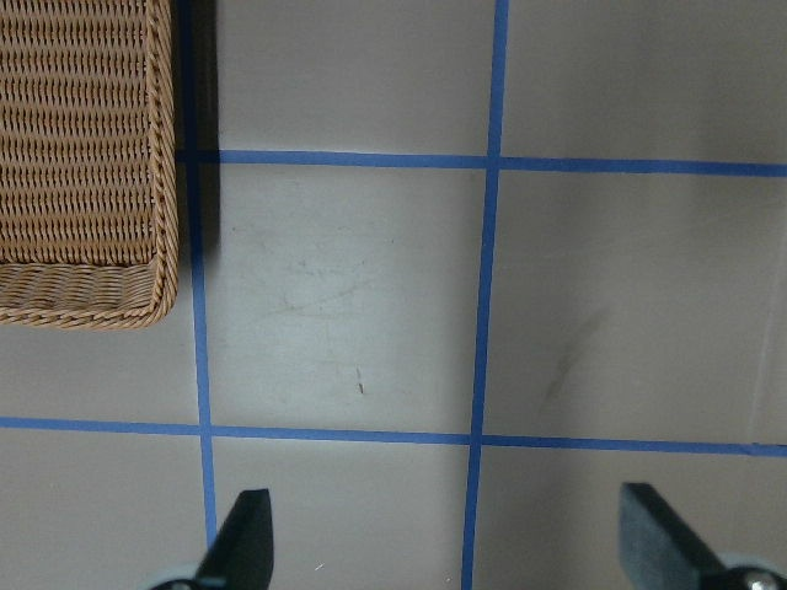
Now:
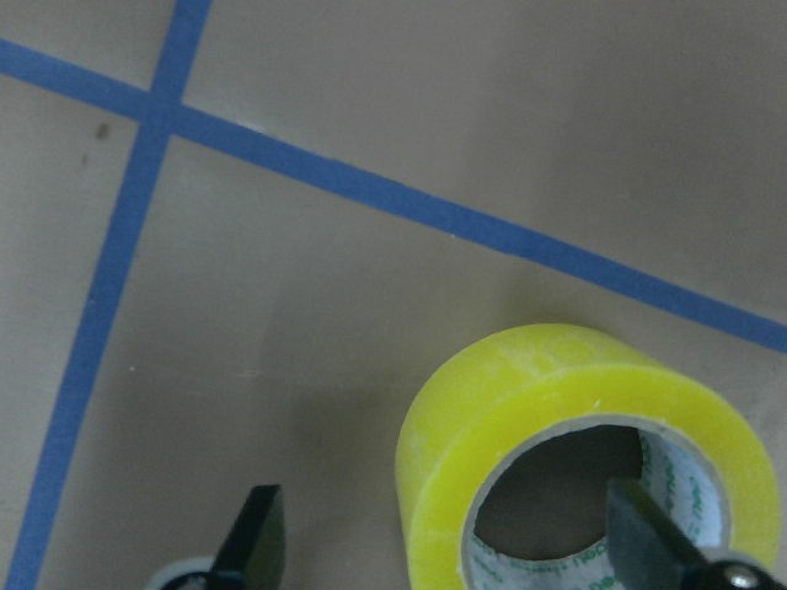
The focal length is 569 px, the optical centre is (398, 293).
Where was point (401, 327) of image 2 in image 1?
[611, 218]
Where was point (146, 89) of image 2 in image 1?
[488, 155]
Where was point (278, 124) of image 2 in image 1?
[541, 152]
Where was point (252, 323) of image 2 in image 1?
[549, 235]
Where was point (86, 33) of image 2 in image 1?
[461, 142]
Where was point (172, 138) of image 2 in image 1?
[502, 171]
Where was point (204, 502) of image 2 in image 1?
[546, 316]
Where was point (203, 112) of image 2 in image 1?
[511, 157]
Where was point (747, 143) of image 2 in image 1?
[746, 90]
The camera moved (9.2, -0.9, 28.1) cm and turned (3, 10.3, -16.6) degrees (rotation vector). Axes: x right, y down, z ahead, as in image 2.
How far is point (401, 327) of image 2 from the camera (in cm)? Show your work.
Match in image 1: (611, 218)
Lens distortion: small
Corrected for the turn = (611, 218) rotated by (-3, -10.3, 16.6) degrees = (509, 297)
Parallax in x = 509 - 401 = 108 px
Pixels from centre = 509 - 398 = 111 px
Depth = (focal length * move right - pixels from centre * move ahead) / parallax = (569 * 9.2 - 111 * 28.1) / 108 = (5234.8 - 3119.1) / 108 = 2115.7 / 108 = 19.6 cm
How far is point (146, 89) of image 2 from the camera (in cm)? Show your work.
Match in image 1: (488, 155)
Lens distortion: small
Corrected for the turn = (488, 155) rotated by (-3, -10.3, 16.6) degrees = (416, 204)
Parallax in x = 416 - 146 = 270 px
Pixels from centre = 416 - 398 = 18 px
Depth = (focal length * move right - pixels from centre * move ahead) / parallax = (569 * 9.2 - 18 * 28.1) / 270 = (5234.8 - 505.8) / 270 = 4729 / 270 = 17.5 cm
